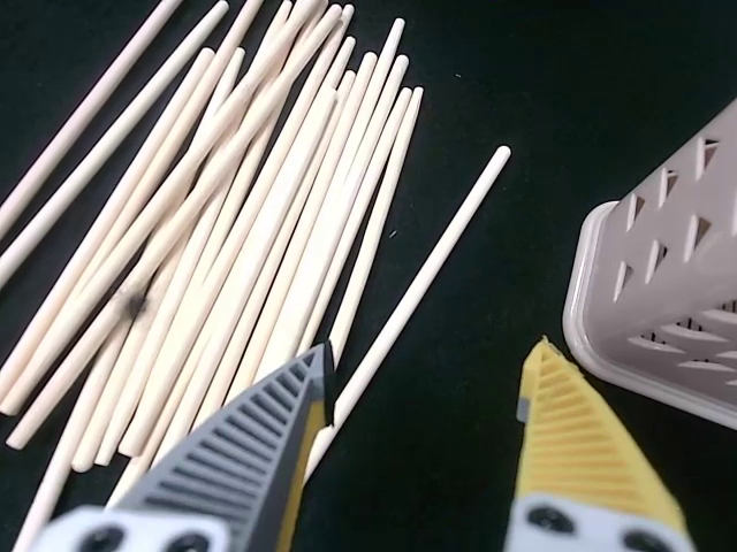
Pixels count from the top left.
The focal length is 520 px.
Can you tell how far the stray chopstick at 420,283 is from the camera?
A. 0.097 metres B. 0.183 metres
B
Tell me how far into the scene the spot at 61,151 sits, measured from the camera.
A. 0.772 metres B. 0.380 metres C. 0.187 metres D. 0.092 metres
C
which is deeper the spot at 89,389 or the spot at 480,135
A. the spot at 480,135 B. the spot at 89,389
A
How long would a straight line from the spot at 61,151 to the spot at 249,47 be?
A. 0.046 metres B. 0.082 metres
B
